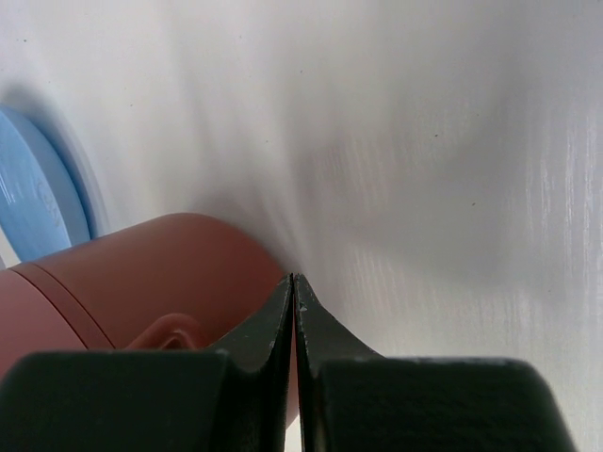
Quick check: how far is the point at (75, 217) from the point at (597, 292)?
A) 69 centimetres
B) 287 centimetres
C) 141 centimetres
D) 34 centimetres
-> D)
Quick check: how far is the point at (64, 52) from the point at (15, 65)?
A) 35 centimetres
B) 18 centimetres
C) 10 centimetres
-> C)
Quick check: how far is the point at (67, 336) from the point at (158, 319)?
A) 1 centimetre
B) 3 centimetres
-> B)
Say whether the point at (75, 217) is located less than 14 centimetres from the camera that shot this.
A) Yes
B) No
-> B)
